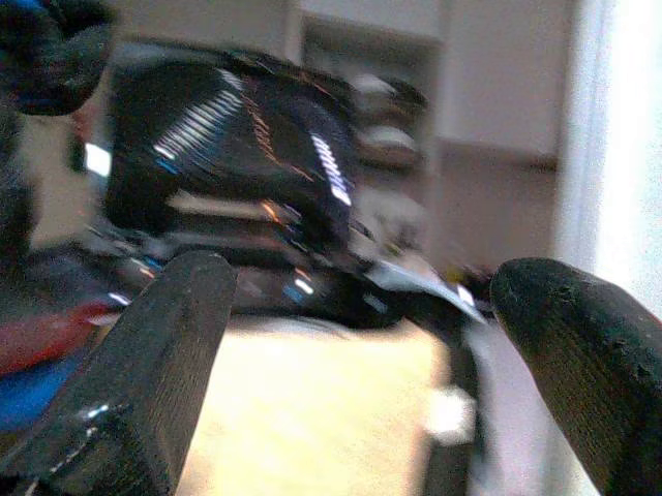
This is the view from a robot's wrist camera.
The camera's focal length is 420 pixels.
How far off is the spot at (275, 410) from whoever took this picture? 35.7 centimetres.
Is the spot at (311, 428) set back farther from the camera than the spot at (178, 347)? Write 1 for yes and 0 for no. 1
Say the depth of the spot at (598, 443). 6.9 centimetres.
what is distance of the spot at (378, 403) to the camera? 38.5 centimetres.
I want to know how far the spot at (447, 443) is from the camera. 40.5 centimetres.
